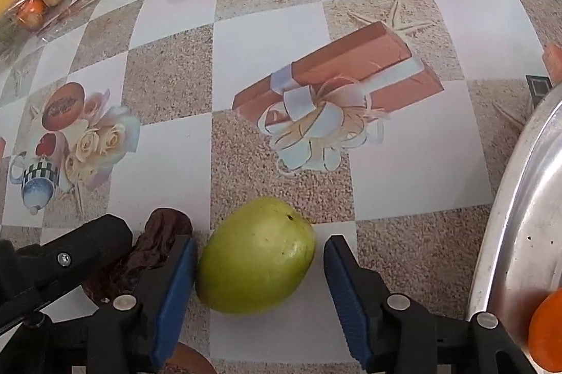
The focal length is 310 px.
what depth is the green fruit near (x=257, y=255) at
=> Around 104 mm
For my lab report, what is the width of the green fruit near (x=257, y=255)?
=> Around 37 mm
